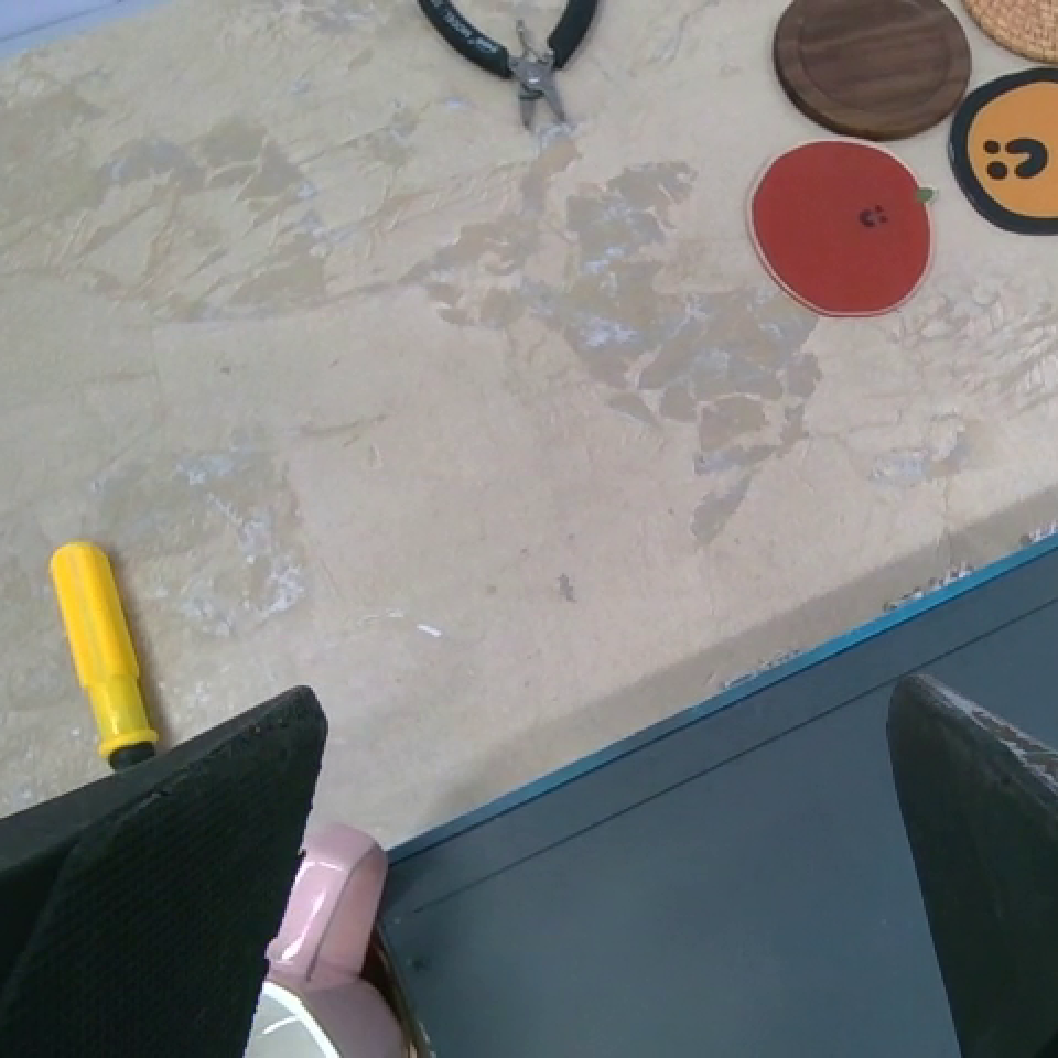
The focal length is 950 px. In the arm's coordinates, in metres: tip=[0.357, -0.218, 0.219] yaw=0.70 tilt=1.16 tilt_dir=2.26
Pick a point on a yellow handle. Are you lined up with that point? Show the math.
Yellow handle: pixel (80, 563)
Going straight down, the gripper lands at: (626, 779)
Gap right in the picture ≈ -0.200 m
Gap up in the picture ≈ 0.077 m
Picture right, in the arm's axes = (cos(yaw), sin(yaw)) = (cos(0.70), sin(0.70)) = (0.765, 0.644)
Picture up, in the arm's axes = (-sin(yaw), cos(yaw)) = (-0.644, 0.765)
Move = gap right × picture right + gap up × picture up = -0.200 × (0.765, 0.644) + 0.077 × (-0.644, 0.765) = (-0.203, -0.070) m
Target = tip + move = (0.357, -0.218) + (-0.203, -0.070) = (0.154, -0.288) m
Length of the move = √((-0.203)² + (-0.070)²) = 0.215 m
Lined up (within 0.02 m)? 0.215 ≥ 0.02, so no
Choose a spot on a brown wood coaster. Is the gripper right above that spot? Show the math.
Brown wood coaster: pixel (871, 56)
Going straight down, the gripper lands at: (626, 779)
Gap right in the picture ≈ 0.107 m
Gap up in the picture ≈ 0.321 m
Picture right, in the arm's axes = (cos(yaw), sin(yaw)) = (cos(0.70), sin(0.70)) = (0.765, 0.644)
Picture up, in the arm's axes = (-sin(yaw), cos(yaw)) = (-0.644, 0.765)
Move = gap right × picture right + gap up × picture up = 0.107 × (0.765, 0.644) + 0.321 × (-0.644, 0.765) = (-0.125, 0.314) m
Target = tip + move = (0.357, -0.218) + (-0.125, 0.314) = (0.232, 0.096) m
Length of the move = √((-0.125)² + 0.314²) = 0.338 m
Lined up (within 0.02 m)? 0.338 ≥ 0.02, so no
